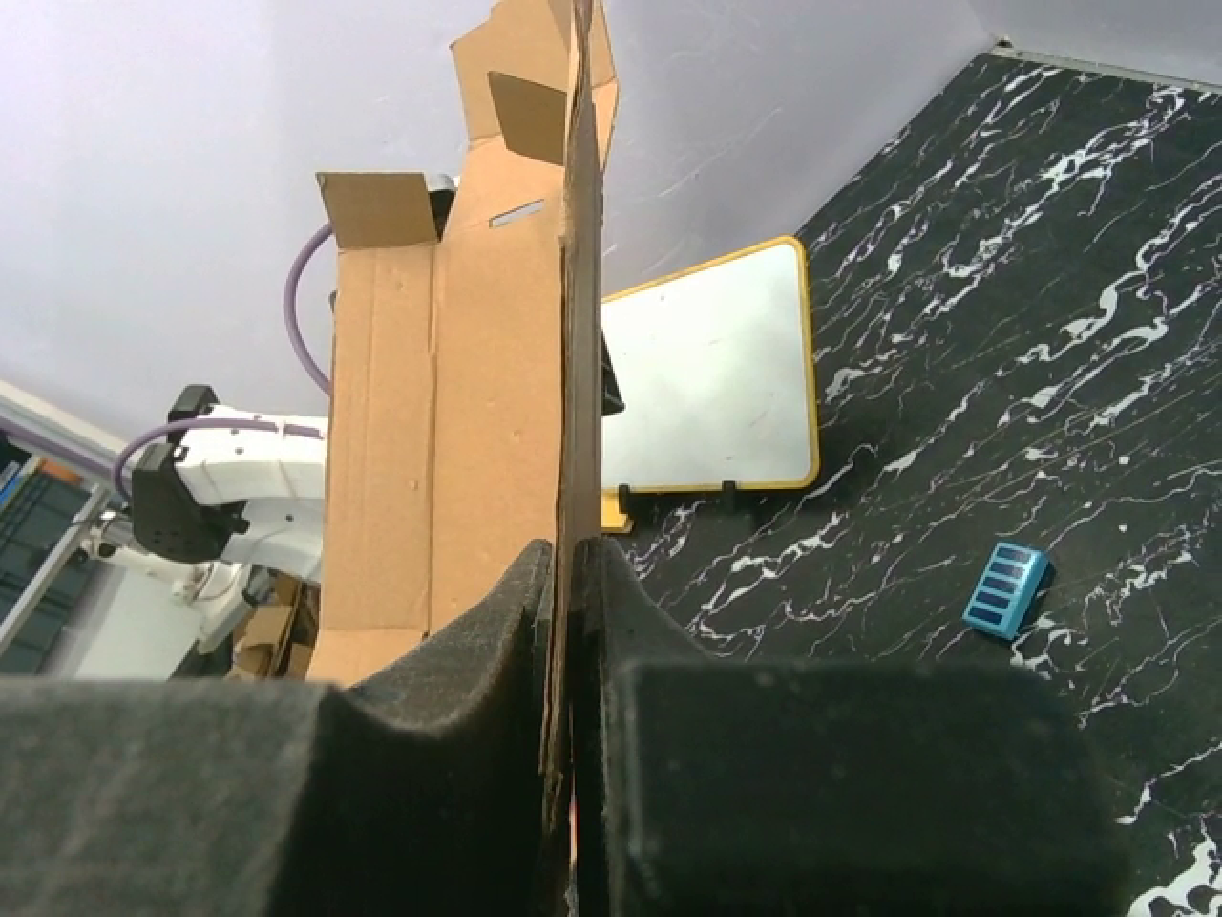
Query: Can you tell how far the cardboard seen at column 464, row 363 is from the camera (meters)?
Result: 0.319
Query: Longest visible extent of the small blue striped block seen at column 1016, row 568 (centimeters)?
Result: 5.9
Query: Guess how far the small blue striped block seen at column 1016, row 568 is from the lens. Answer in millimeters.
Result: 471
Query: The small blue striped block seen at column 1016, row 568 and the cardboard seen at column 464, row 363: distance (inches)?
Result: 14.5
